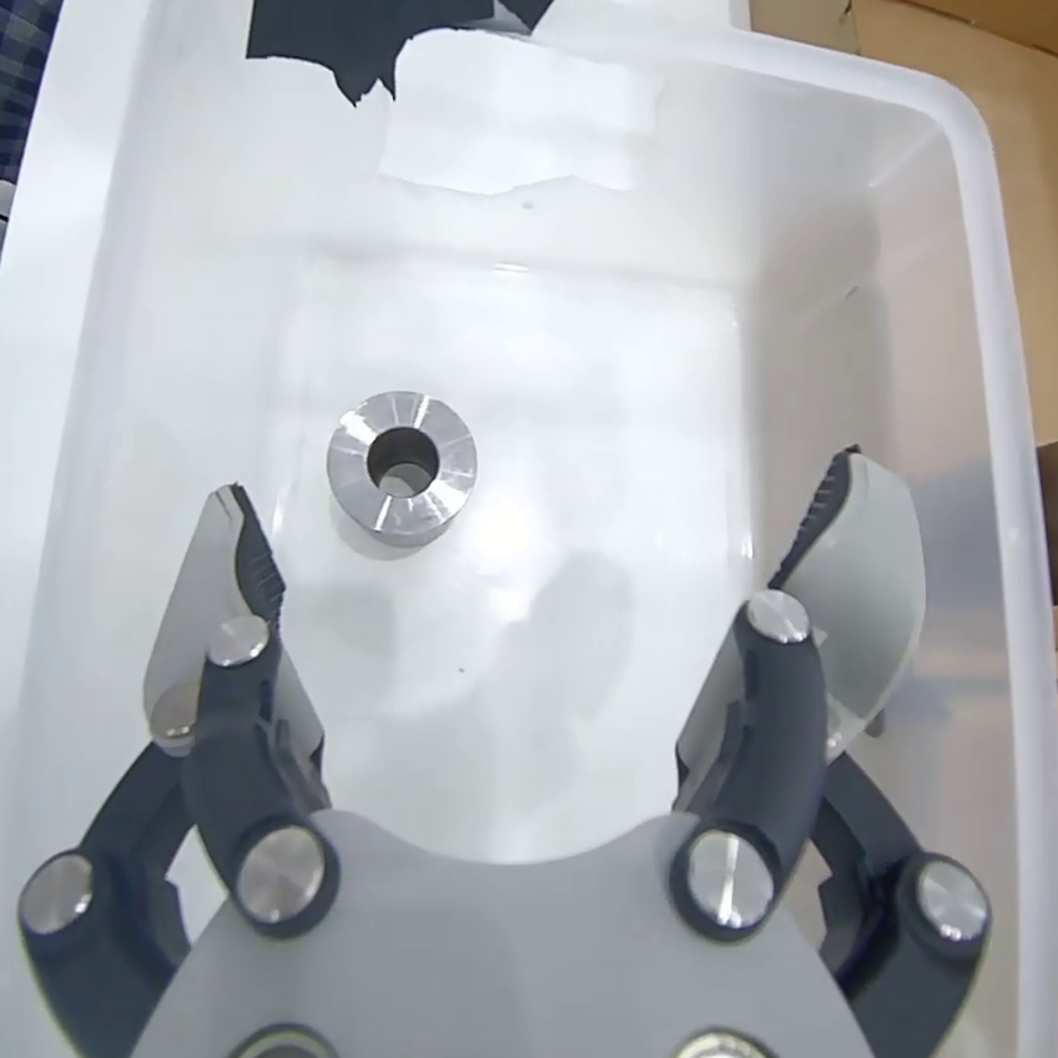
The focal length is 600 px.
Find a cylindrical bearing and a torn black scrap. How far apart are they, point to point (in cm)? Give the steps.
Cylindrical bearing: pixel (399, 461), depth ≈ 16.0 cm
Torn black scrap: pixel (338, 3), depth ≈ 12.7 cm
Gap across the image ≈ 10.0 cm
Depth gap = 16.0 - 12.7 = 3.3 cm
Distance = sqrt(gap across the image^2 + depth gap^2) = sqrt(10.0^2 + 3.3^2) = 10.5 cm
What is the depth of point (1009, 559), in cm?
12.4
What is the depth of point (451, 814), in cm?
18.5
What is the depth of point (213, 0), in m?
0.123
